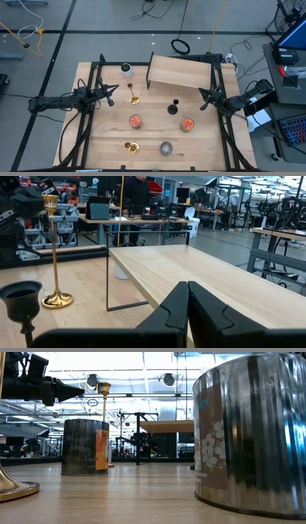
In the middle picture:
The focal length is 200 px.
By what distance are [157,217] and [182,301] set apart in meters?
2.866

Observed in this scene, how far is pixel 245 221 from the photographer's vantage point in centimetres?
523.6

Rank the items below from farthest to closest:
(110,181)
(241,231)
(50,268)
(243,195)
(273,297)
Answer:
1. (241,231)
2. (243,195)
3. (110,181)
4. (50,268)
5. (273,297)

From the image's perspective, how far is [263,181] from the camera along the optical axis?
447.8 cm

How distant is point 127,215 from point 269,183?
381.3 centimetres

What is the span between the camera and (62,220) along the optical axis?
2139mm

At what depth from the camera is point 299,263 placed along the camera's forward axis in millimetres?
2099

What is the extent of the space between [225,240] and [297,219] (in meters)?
2.566

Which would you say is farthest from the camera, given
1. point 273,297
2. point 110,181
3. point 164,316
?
point 110,181

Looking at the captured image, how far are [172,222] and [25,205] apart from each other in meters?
2.569

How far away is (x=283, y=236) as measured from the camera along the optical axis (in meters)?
2.067

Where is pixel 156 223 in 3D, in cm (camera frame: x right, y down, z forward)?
(5.3, -55.8, 280.7)

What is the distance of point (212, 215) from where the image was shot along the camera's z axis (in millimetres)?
5383

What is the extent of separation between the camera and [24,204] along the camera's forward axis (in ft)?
1.549

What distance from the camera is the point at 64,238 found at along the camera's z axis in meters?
2.250

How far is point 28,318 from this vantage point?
0.183 m

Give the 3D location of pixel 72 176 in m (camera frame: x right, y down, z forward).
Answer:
(-0.867, -0.928, 2.123)

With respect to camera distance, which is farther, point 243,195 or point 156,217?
point 243,195

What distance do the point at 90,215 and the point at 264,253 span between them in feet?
7.201

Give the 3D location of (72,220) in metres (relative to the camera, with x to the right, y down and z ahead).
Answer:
(-0.880, -0.459, 2.196)

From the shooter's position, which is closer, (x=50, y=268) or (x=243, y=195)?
(x=50, y=268)

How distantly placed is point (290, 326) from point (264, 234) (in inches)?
100.69

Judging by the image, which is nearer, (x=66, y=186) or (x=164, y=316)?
(x=164, y=316)
